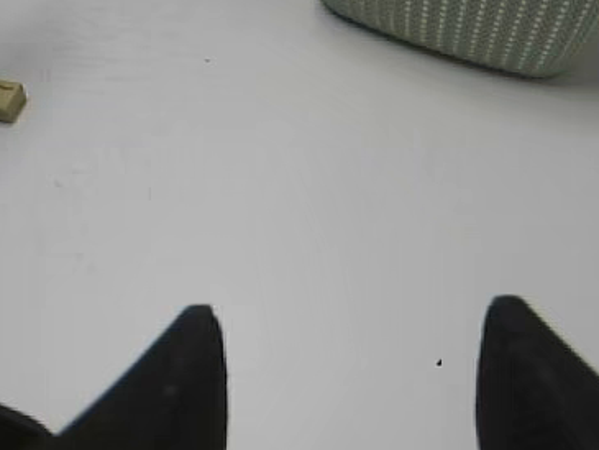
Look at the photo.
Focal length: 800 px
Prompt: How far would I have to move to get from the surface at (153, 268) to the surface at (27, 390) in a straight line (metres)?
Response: 0.077 metres

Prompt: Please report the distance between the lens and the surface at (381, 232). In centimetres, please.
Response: 41.4 centimetres

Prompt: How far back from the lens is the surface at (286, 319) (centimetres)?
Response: 38.3 centimetres

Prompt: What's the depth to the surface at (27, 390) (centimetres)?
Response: 36.4 centimetres

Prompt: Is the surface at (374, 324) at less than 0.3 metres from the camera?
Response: no

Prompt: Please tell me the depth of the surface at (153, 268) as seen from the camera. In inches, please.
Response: 15.8 inches

